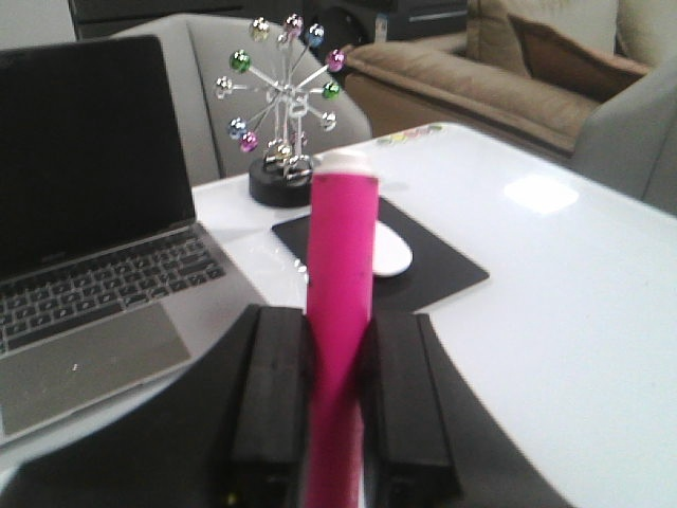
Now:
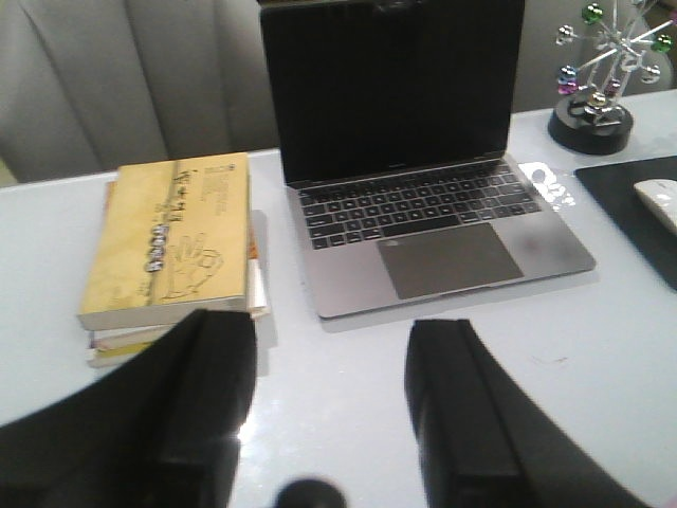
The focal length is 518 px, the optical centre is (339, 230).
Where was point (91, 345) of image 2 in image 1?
out of view
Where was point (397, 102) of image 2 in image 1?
[22, 178]
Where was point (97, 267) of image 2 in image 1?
out of view
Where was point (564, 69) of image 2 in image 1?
[233, 123]
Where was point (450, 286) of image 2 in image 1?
[88, 396]
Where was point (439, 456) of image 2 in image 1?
on the gripper
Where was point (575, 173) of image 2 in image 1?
[273, 229]
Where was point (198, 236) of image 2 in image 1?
out of view
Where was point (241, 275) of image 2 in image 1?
out of view
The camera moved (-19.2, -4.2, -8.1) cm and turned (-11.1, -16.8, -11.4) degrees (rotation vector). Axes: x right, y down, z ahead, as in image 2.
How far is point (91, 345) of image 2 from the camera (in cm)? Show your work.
Same point in image 1: out of view, so can't triangulate
Estimated depth ≈ 47.5 cm
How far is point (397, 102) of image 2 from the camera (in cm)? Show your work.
Same point in image 1: (22, 178)
Lens distortion: small
Corrected for the turn = (22, 178) rotated by (11.1, 16.8, 11.4) degrees = (218, 42)
Disparity in x = 218 − 397 = -179 px
Pixels from centre = 218 − 339 = -121 px
Depth = (focal length × move right − pixels from centre × move ahead) ÷ disparity = (518 × (-19.2) − (-121) × (-8.1)) ÷ (-179) = (-9945.6 − 980.1) ÷ (-179) = -10925.7 ÷ (-179) = 61.0 cm
